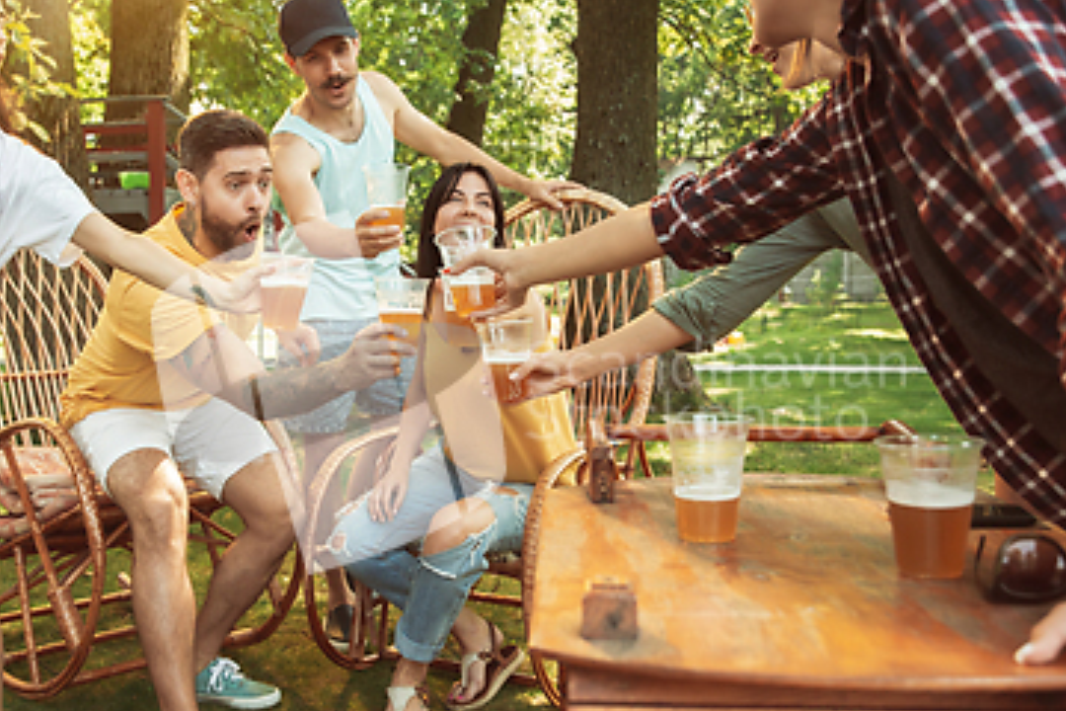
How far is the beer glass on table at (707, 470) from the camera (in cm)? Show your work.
Edges: (708, 414), (708, 543)
Physical size ≈ 19.5 cm
Size in the image = 543 − 414 = 129 px
Focal length ≈ 1040 px
Distance from the camera = focal length × physical size / size in the image = 1040 × 19.5 / 129 = 157.2 cm
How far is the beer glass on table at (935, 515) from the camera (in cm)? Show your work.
Edges: (928, 435), (928, 579)
Physical size ≈ 19.3 cm
Size in the image = 579 − 435 = 144 px
Distance from the camera = focal length × physical size / size in the image = 1040 × 19.3 / 144 = 139.4 cm
